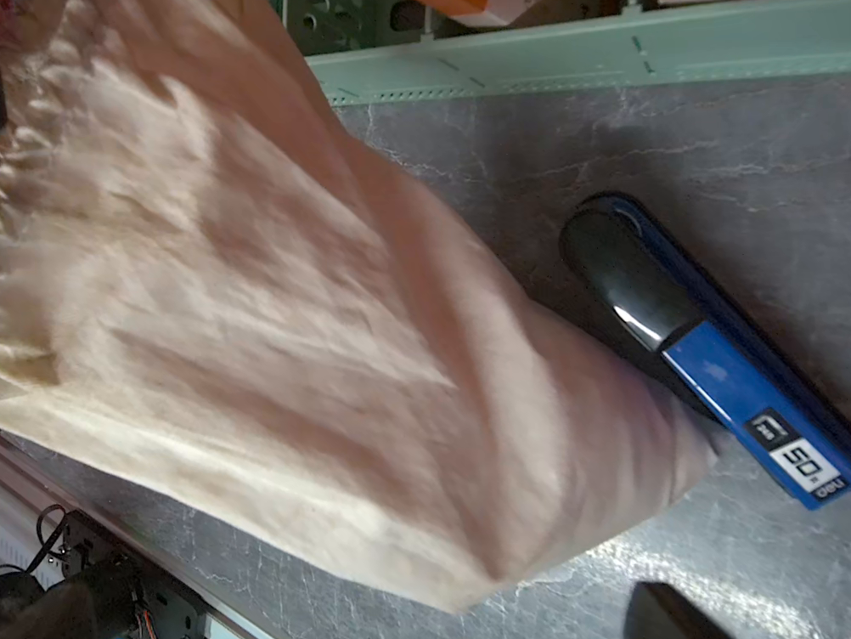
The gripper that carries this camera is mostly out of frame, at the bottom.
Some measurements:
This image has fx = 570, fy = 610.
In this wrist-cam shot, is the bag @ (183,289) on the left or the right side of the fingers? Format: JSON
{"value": "left"}
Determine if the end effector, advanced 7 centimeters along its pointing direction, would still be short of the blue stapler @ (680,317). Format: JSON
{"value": true}
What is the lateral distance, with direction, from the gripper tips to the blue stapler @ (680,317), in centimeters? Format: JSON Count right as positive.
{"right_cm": 13.2}
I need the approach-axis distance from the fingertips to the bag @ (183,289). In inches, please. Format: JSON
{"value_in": 2.9}
